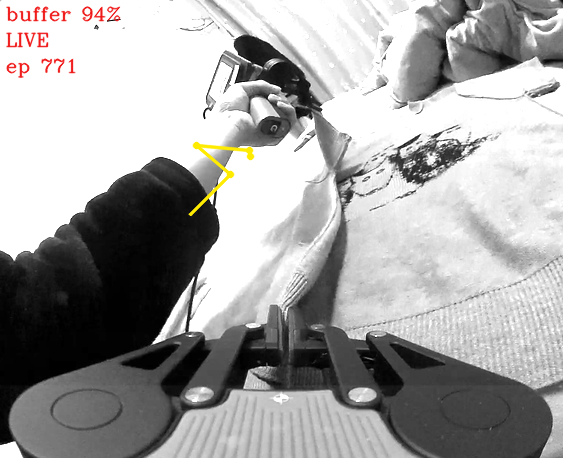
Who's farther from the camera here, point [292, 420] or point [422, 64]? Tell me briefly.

Point [422, 64] sits farther back.

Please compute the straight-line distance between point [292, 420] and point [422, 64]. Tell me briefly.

Around 66.4 centimeters.

